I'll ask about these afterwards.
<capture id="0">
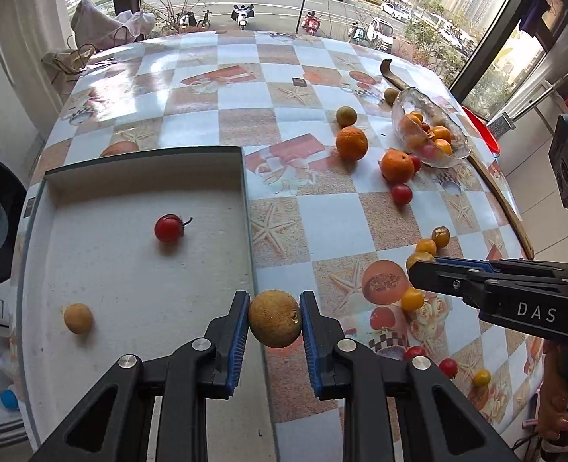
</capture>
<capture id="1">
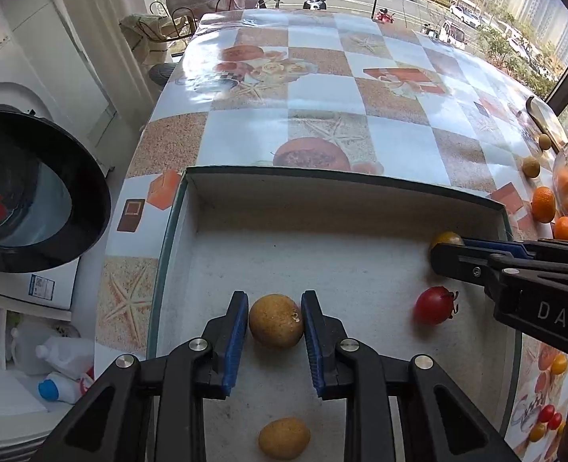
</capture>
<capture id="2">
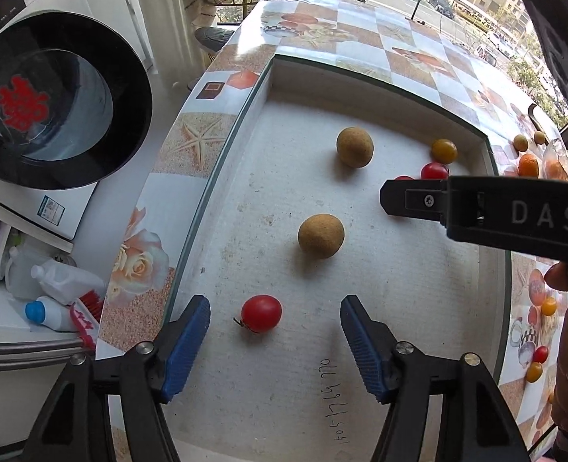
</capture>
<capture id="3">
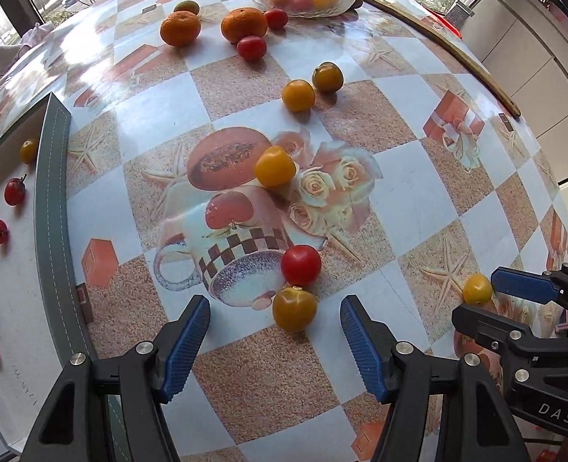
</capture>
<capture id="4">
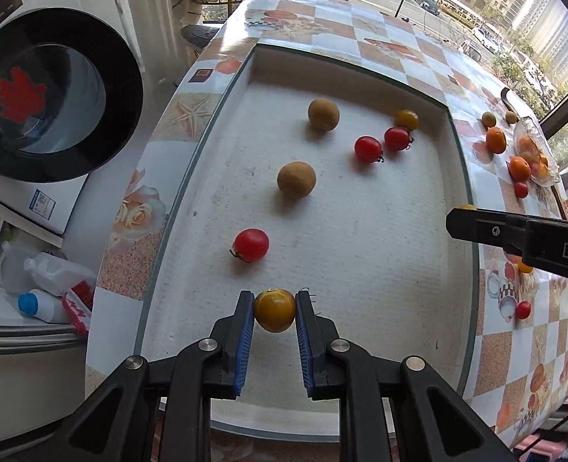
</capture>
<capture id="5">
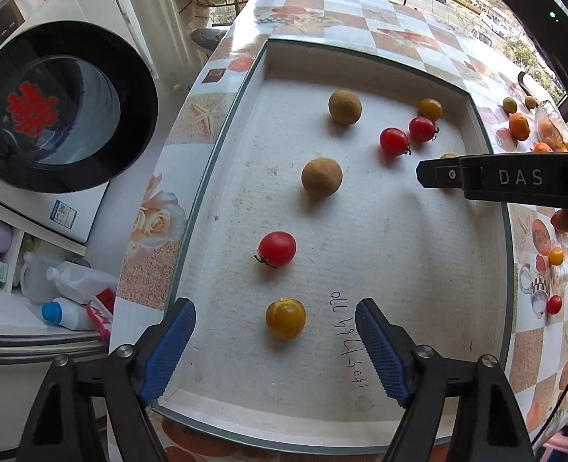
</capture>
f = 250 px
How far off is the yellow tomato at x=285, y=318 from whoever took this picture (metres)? 0.122
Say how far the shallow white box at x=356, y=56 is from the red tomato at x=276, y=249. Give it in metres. 0.190
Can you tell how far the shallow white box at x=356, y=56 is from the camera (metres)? 0.176
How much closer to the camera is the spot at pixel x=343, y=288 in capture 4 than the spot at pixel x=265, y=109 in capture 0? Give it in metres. 0.116
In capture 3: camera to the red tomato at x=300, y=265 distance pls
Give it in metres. 0.112
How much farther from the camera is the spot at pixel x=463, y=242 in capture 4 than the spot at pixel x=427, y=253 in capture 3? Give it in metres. 0.025
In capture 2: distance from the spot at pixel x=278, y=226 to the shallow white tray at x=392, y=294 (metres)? 0.083
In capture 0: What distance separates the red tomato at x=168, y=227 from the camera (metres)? 0.171
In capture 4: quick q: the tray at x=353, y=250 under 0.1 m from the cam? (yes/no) No.
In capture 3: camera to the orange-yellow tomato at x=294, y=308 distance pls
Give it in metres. 0.107
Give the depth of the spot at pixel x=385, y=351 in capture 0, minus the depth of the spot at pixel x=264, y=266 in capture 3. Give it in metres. 0.056
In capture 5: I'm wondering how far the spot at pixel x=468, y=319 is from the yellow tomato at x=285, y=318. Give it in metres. 0.137
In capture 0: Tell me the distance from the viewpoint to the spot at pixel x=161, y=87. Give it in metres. 0.265
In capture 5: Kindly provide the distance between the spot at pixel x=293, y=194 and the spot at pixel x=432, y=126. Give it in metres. 0.131
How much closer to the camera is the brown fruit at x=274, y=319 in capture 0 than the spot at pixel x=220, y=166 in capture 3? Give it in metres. 0.039
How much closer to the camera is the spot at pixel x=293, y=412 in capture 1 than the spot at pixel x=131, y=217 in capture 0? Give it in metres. 0.080
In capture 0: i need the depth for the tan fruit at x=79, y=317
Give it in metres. 0.127
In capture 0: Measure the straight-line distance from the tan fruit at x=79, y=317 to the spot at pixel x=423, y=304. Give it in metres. 0.287
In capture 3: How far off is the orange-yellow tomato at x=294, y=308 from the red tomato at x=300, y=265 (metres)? 0.020
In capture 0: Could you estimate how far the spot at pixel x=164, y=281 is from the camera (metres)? 0.172
